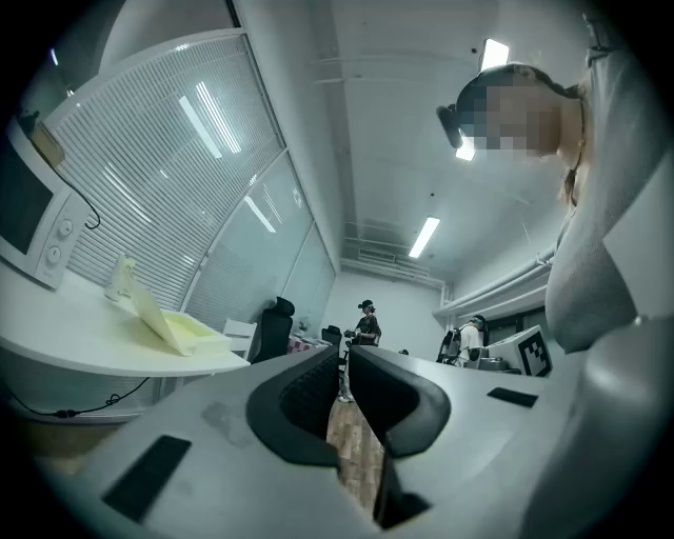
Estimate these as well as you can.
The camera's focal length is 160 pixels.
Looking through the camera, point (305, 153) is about 1.52 m away.
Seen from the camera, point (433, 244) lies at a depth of 3.29 m.
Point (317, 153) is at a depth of 1.75 m.
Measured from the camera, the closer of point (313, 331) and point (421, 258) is point (313, 331).
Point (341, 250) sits 4.03 m from the camera.
